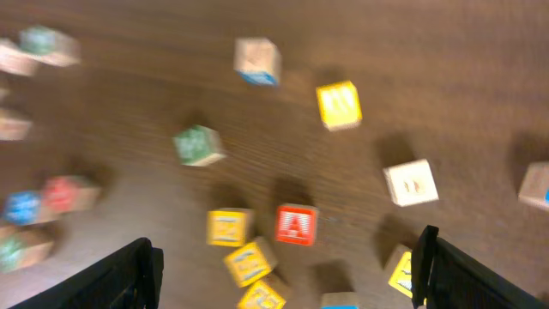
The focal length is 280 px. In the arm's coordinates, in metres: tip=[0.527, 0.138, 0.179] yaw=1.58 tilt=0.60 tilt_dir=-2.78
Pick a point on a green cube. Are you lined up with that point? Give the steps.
Green cube: at (197, 142)
Spot straight below the gripper: (312, 215)
Error right in the picture ≈ -0.111 m
Error up in the picture ≈ 0.068 m
Picture right, in the arm's axes = (cos(yaw), sin(yaw)) = (cos(1.58), sin(1.58)) = (-0.009, 1.000)
Picture up, in the arm's axes = (-sin(yaw), cos(yaw)) = (-1.000, -0.009)
Move = error right × picture right + error up × picture up = -0.111 × (-0.009, 1.000) + 0.068 × (-1.000, -0.009) = (-0.067, -0.112) m
Target = tip + move = (0.527, 0.138) + (-0.067, -0.112) = (0.460, 0.026) m
Distance to move = √((-0.067)² + (-0.112)²) = 0.131 m
Lined up (within 0.02 m)? 0.131 ≥ 0.02, so no
